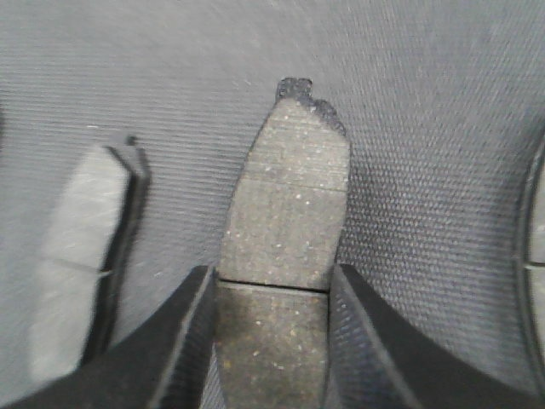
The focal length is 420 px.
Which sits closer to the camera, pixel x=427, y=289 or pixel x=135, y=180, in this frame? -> pixel x=427, y=289
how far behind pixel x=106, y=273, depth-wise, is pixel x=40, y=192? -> 1.3 inches
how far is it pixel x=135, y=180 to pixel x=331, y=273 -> 4.2 inches
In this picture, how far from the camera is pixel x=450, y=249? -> 5.9 inches
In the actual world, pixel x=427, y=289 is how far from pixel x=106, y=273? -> 5.1 inches
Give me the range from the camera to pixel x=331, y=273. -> 4.6 inches
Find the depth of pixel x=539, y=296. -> 5.5 inches
